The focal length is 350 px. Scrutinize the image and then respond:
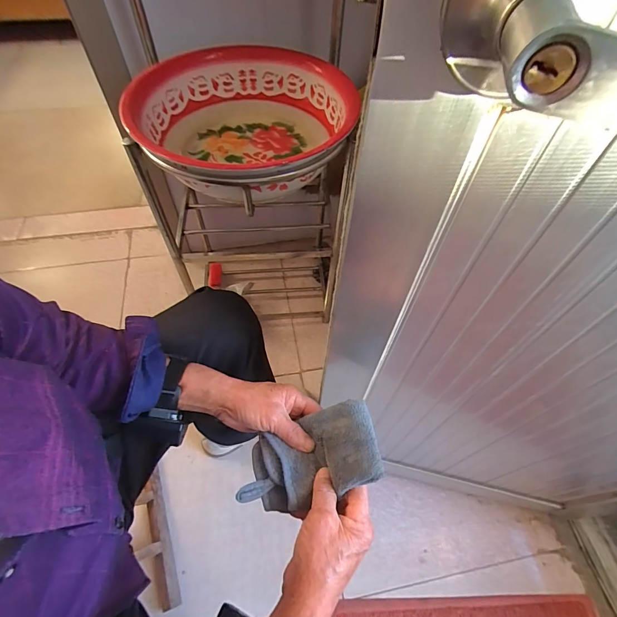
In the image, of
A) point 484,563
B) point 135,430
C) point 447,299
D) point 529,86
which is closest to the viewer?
point 529,86

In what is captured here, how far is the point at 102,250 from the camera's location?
1.207m

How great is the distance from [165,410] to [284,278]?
78.3 centimetres

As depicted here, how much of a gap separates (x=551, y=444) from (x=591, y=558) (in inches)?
19.50

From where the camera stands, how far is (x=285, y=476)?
39.2cm

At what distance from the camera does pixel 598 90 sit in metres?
0.108

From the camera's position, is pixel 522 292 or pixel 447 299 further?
pixel 447 299

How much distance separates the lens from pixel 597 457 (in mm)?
504

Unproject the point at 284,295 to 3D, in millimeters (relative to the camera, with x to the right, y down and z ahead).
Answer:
(-77, -40, 1130)

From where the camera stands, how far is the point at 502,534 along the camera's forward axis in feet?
2.587

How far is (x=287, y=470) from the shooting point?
396 millimetres

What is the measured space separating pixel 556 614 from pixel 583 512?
0.684 feet

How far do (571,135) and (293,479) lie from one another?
383 mm

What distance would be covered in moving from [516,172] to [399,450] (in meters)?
0.623

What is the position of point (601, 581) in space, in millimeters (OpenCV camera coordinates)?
(607, 564, 732)

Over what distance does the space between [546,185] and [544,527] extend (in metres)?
0.908

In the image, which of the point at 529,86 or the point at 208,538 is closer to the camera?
the point at 529,86

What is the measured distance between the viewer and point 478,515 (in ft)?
2.650

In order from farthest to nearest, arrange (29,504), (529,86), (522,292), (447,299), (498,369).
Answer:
(498,369) → (447,299) → (522,292) → (29,504) → (529,86)

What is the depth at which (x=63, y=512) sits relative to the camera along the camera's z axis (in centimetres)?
23.8

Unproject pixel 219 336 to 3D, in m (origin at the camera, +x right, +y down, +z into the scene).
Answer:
(-0.128, 0.041, 0.510)

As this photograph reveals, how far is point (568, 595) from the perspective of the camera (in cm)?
72.4

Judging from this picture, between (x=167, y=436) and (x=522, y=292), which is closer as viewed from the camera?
(x=522, y=292)
